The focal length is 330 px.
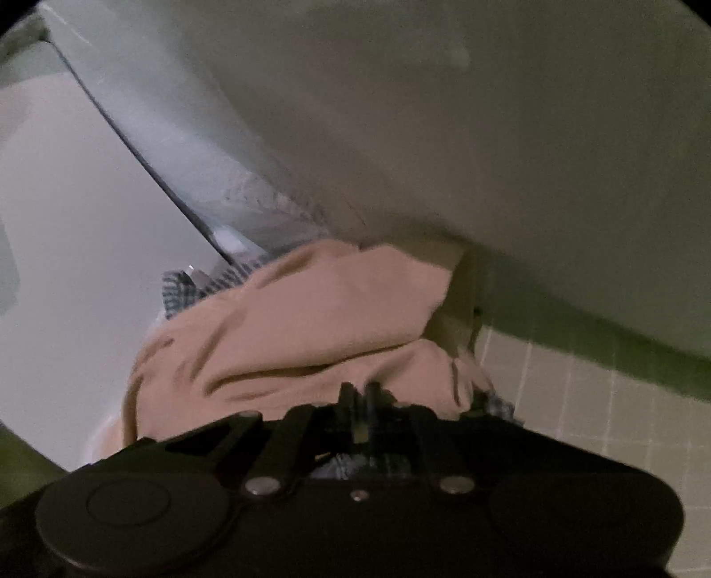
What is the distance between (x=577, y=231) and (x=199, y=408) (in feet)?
0.733

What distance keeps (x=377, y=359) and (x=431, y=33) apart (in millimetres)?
152

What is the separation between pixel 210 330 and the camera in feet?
0.619

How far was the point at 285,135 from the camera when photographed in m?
0.208

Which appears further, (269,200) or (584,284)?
(269,200)

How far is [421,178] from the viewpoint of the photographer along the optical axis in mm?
185

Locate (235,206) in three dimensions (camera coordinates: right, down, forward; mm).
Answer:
(-145, -118, 340)

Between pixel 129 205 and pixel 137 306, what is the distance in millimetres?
138

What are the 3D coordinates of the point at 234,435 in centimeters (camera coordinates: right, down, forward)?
(-3.3, 3.1, 7.4)

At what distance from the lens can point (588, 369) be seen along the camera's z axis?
211 millimetres

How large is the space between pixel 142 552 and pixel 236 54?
237mm

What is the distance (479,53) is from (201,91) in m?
0.221

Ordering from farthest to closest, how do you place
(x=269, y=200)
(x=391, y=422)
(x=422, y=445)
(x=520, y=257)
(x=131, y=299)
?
(x=131, y=299) → (x=269, y=200) → (x=520, y=257) → (x=391, y=422) → (x=422, y=445)

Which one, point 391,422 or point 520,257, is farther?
point 520,257

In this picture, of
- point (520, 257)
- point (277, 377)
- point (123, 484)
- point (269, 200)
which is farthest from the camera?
point (269, 200)

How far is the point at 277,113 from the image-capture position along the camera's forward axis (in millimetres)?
189

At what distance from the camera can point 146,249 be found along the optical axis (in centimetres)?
37.3

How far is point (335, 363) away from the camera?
0.172 m

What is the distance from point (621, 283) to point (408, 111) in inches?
6.32

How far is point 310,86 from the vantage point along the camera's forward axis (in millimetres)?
156

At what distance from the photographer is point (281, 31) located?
123 mm

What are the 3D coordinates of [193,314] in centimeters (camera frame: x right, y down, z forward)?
(-12.2, 0.2, 21.5)

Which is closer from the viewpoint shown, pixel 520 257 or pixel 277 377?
pixel 277 377
